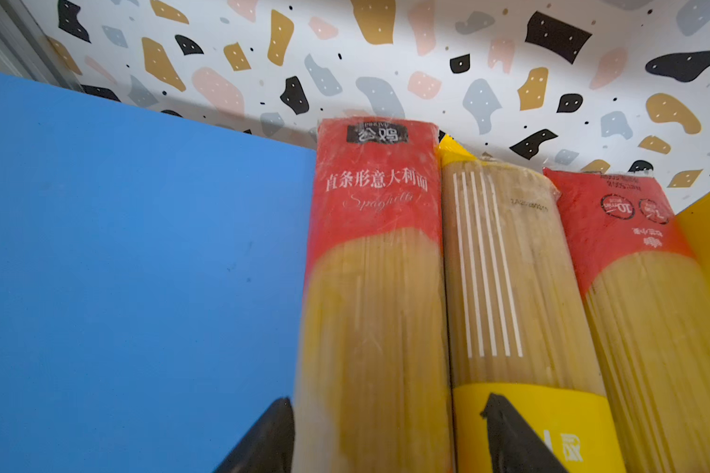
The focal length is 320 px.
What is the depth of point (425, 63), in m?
0.302
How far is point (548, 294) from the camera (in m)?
0.165
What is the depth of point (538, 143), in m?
0.350
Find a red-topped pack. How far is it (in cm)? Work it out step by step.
Location: (376, 191)
Edges: (313, 197), (440, 193)
Span in the image = √((440 - 313)² + (197 - 193)²) = 127 px
Real span ≈ 7.3 cm
Depth = focal length · real span / span in the image = 320 · 7.3 / 127 = 18.4 cm
